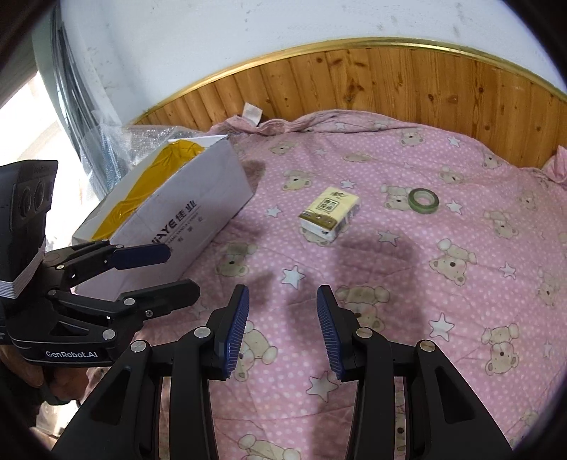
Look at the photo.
Of the spot at pixel (139, 109) and the spot at pixel (246, 196), which one is farther from the camera? Reply in plain English.
Answer: Probably the spot at pixel (139, 109).
Order the spot at pixel (423, 122) and the spot at pixel (464, 271) by distance to the camera: which is closest? Reply in plain English.
Answer: It's the spot at pixel (464, 271).
Which of the spot at pixel (118, 109) and the spot at pixel (450, 304) is at the front, depth-wise? Reply in plain English.
Answer: The spot at pixel (450, 304) is closer.
